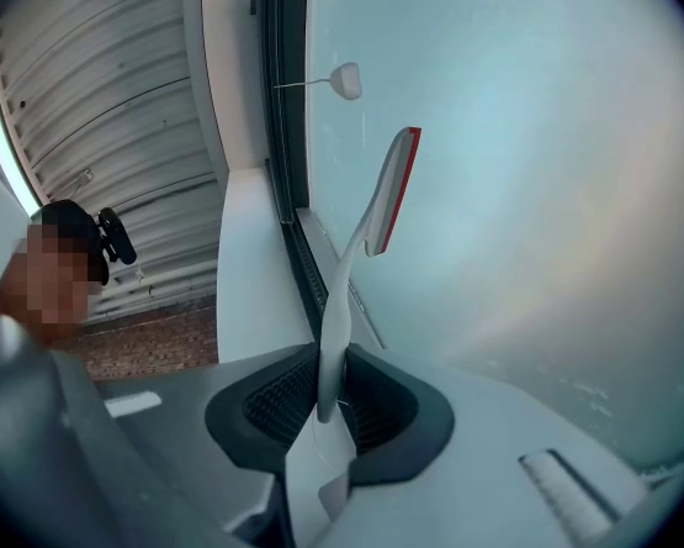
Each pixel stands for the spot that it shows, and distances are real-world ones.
Q: Can you measure the spot at pixel (435, 111) to the spot at pixel (217, 242)?
A: around 196.0 cm
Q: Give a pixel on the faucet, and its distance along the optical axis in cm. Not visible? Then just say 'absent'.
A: absent
Q: Tell me the distance from the camera to the squeegee. Not visible? Then just say 'absent'.
A: around 11.0 cm
Q: In this picture, how far from the camera is the spot at pixel (196, 119)?
A: around 78.0 cm
